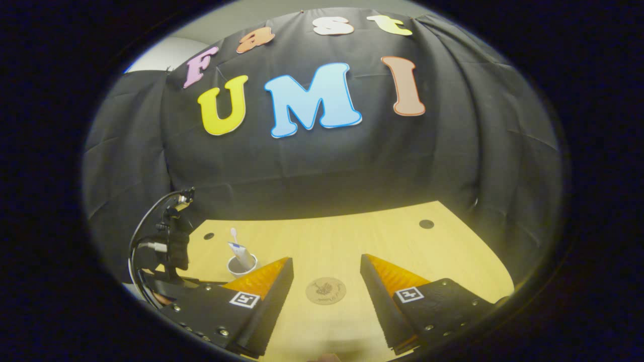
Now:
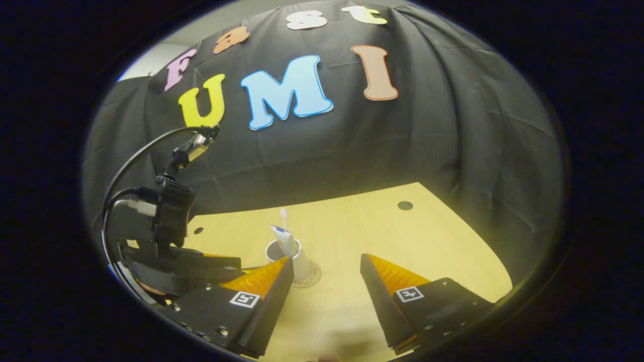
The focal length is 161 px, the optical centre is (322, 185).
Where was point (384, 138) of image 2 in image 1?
[409, 155]
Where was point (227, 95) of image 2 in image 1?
[250, 98]
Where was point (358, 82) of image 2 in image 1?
[387, 95]
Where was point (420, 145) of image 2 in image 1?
[443, 163]
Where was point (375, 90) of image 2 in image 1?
[404, 105]
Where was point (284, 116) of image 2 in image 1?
[309, 126]
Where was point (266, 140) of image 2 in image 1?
[288, 149]
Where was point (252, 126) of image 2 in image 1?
[274, 134]
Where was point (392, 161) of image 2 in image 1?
[415, 179]
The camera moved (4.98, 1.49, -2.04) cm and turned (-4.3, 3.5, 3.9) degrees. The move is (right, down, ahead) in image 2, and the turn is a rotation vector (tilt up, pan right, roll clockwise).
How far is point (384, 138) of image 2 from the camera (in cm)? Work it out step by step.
In image 1: (409, 155)
Lens distortion: too large to triangulate
Depth by eye ≈ 58.7 cm
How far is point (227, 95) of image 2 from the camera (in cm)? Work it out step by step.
In image 1: (250, 98)
Lens distortion: too large to triangulate
Depth by eye ≈ 53.2 cm
